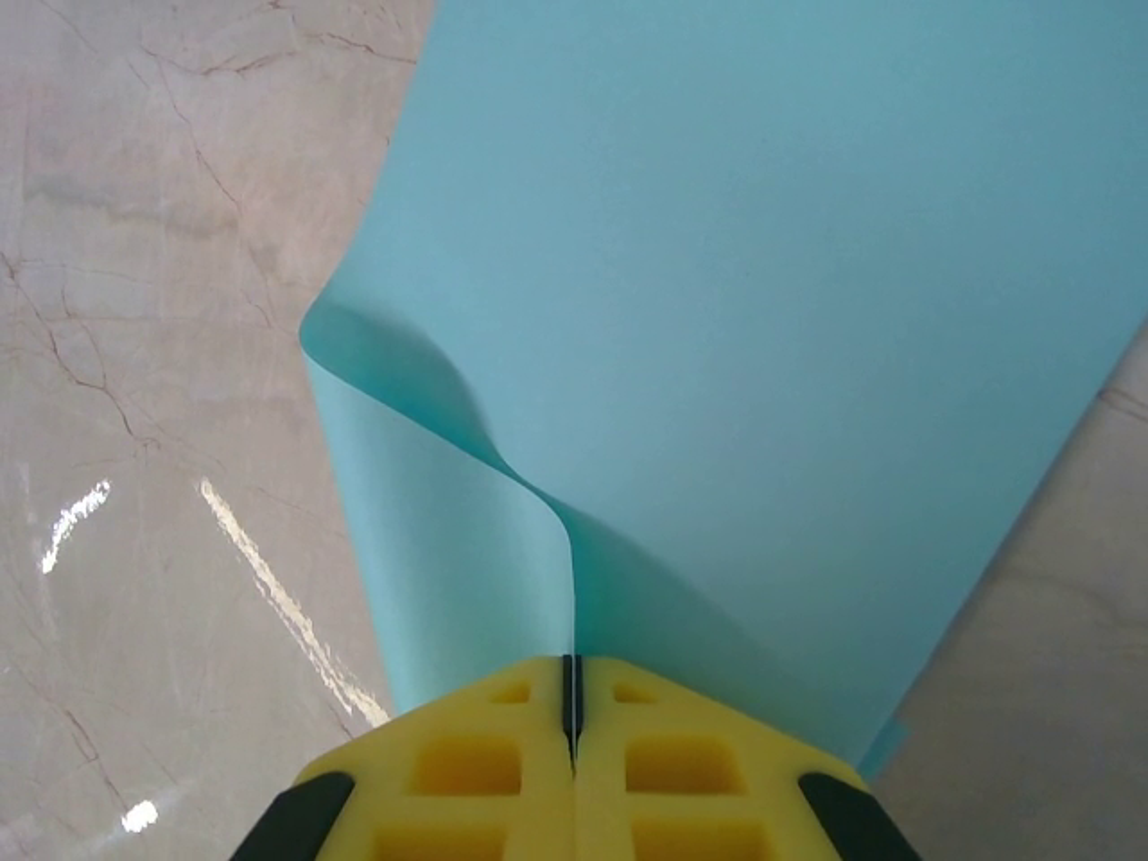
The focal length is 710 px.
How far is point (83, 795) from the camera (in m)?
0.149
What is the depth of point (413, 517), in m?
0.103
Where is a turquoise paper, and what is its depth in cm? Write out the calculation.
Location: (711, 332)
Edge pixels: (313, 381), (1102, 381)
Apparent size = 1102 - 313 = 789 px
Real size: about 10.3 cm
Depth = focal length * real size / apparent size = 710 * 10.3 / 789 = 9.3 cm
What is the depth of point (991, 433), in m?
0.073
